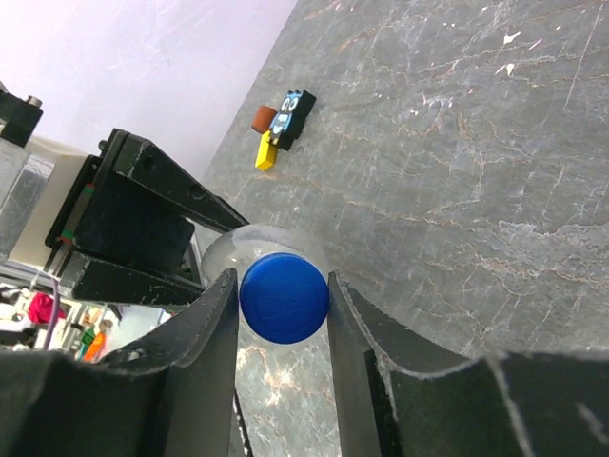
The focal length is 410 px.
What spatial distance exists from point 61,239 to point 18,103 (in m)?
0.072

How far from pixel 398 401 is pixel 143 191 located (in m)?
0.190

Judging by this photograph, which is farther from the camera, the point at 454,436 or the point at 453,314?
the point at 453,314

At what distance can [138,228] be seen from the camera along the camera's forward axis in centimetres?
21.8

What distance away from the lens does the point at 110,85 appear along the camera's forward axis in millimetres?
692

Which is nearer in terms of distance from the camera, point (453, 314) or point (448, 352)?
point (448, 352)

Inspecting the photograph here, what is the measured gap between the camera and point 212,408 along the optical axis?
88 millimetres

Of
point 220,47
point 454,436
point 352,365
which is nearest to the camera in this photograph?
point 454,436

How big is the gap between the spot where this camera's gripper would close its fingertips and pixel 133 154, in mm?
102

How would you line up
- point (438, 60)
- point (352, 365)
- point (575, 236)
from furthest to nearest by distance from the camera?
1. point (438, 60)
2. point (575, 236)
3. point (352, 365)

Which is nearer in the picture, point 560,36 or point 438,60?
point 560,36

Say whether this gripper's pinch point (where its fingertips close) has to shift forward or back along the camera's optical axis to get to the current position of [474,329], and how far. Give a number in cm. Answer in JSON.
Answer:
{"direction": "forward", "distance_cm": 6.3}

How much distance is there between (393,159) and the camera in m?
0.317

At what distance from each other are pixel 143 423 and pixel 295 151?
1.394 ft

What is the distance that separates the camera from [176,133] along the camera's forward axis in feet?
2.500

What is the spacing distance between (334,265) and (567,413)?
29.4 cm

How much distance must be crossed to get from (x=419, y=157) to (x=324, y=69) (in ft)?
0.800

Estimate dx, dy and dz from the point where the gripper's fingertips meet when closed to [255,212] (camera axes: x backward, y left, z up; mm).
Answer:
(-343, 52, 36)

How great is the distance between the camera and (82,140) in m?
0.712

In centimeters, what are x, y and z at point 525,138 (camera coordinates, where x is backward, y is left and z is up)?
(-23.0, -12.2, 5.0)

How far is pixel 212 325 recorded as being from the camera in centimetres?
9.2

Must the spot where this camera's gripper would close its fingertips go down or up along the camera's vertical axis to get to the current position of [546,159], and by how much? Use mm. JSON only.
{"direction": "up", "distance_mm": 53}

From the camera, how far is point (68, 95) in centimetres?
67.6

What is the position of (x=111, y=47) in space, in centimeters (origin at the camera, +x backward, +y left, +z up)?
(-66.9, 32.1, 30.1)

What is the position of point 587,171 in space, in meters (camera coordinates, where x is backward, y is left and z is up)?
(-0.197, -0.133, 0.027)

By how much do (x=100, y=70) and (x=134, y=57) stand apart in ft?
0.201

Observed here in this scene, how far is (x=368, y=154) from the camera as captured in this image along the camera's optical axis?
34.6 cm
